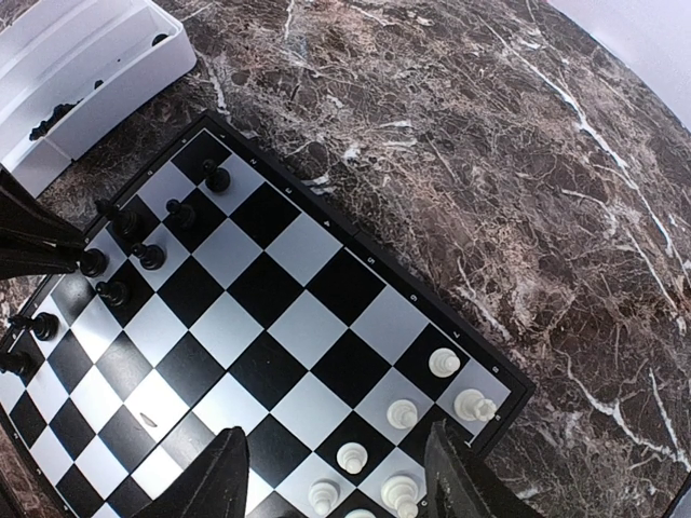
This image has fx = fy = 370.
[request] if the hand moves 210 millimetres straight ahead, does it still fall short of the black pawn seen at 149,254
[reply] no
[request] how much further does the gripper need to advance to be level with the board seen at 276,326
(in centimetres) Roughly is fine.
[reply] Roughly 10 centimetres ahead of the tips.
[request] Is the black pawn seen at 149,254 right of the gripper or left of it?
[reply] For the black pawn seen at 149,254, it's left.
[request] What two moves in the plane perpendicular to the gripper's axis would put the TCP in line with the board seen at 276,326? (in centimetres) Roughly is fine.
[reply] You'd move 3 centimetres to the left and 3 centimetres down.
